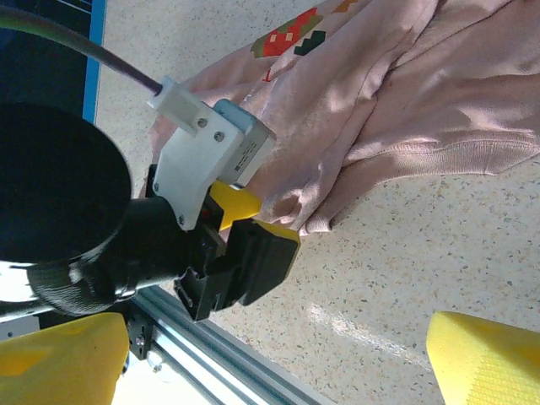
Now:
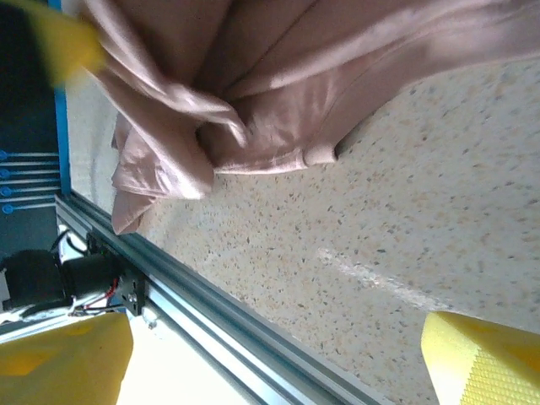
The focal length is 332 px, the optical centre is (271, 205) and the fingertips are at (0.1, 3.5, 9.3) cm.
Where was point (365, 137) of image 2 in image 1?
[352, 215]
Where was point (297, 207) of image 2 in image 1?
[299, 264]
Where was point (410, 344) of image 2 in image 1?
[387, 376]
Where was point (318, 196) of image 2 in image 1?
[316, 256]
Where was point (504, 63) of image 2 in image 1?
[442, 175]
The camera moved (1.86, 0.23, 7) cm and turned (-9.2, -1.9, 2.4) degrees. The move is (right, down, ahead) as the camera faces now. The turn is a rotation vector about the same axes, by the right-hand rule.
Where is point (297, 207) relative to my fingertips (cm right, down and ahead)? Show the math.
Match in image 1: (299, 264)
Lens distortion: small
Without the rotation = (299, 264) rotated by (9.2, 1.9, -2.4) degrees = (311, 209)
Shift in x = 311 - 297 = 14 px
Pixels from centre = 311 - 271 = 40 px
Depth = (focal length * move right - pixels from centre * move ahead) / shift = (332 * 1.86 - 40 * 7) / 14 = (617.52 - 280) / 14 = 337.52 / 14 = 24.1 cm
Right of the camera = (x - centre x) * depth / focal length = (297 - 271) * 24.1 / 332 = 1.9 cm
Down from the camera = (y - centre y) * depth / focal length = (207 - 205) * 24.1 / 332 = 0.1 cm
Offset = (right, down, depth) - fingertips = (1.9, 0.1, 24.1) - (0.1, 3.5, 9.3) = (1.8, -3.4, 14.8) cm
Between the fingers? no
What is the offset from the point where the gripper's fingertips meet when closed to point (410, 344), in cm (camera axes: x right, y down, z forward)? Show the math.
Match in image 1: (387, 376)
Lens distortion: small
Without the rotation = (387, 376) rotated by (9.2, 1.9, -2.4) degrees = (397, 310)
Shift in y = 310 - 344 = -34 px
Pixels from centre = 310 - 205 = 105 px
Depth = (focal length * move down - pixels from centre * move ahead) / shift = (332 * 0.23 - 105 * 7) / (-34) = (76.36 - 735) / (-34) = -658.64 / (-34) = 19.4 cm
Right of the camera = (x - centre x) * depth / focal length = (410 - 271) * 19.4 / 332 = 8.1 cm
Down from the camera = (y - centre y) * depth / focal length = (344 - 205) * 19.4 / 332 = 8.1 cm
Offset = (right, down, depth) - fingertips = (8.1, 8.1, 19.4) - (0.1, 3.5, 9.3) = (8.0, 4.6, 10.1) cm
Between the fingers? no
